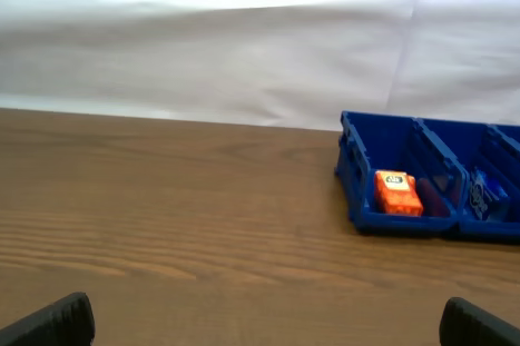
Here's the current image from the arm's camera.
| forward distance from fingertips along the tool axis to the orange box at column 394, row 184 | 0.29 m |
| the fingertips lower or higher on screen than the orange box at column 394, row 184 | lower |
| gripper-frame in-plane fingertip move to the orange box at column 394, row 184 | 0.13 m right and 0.10 m down |
